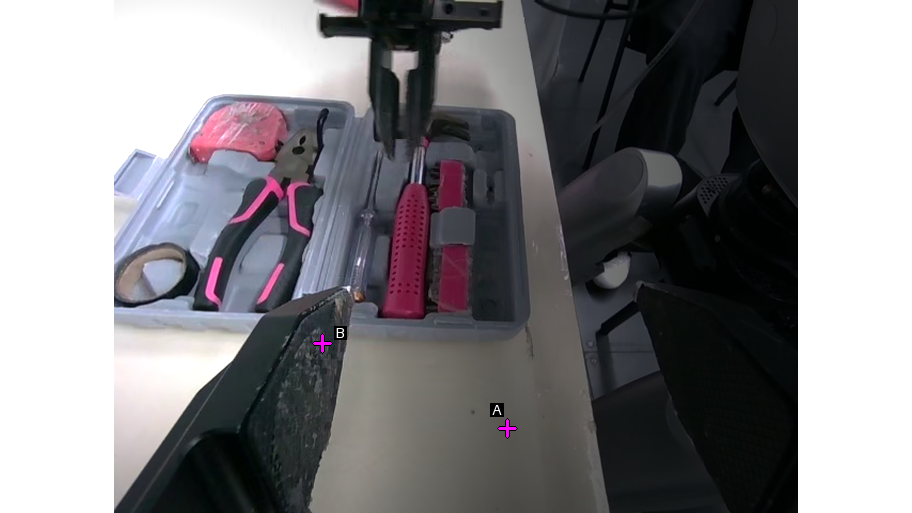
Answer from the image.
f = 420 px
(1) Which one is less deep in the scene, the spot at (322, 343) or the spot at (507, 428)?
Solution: The spot at (322, 343) is in front.
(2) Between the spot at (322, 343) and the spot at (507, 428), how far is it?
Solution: approx 15.6 cm
